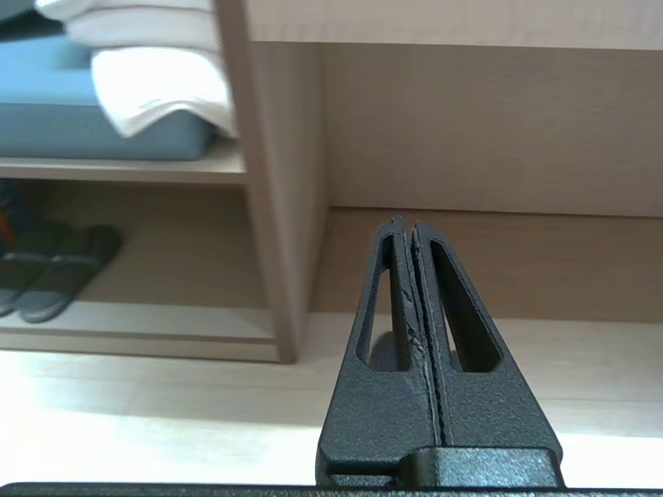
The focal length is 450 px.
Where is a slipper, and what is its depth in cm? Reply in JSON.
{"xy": [88, 250], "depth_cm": 95.8}
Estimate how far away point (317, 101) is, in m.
0.95
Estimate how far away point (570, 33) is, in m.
0.47
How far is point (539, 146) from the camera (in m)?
1.10
